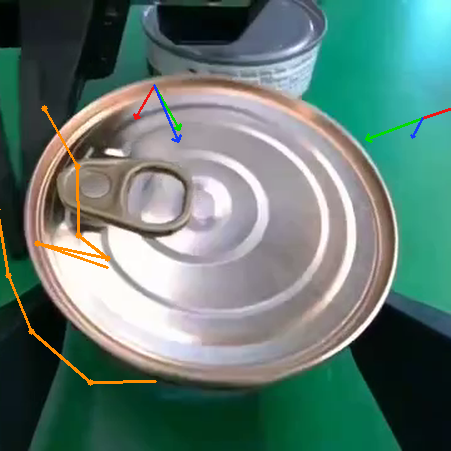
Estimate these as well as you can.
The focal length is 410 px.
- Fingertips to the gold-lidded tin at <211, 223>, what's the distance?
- 24 mm.
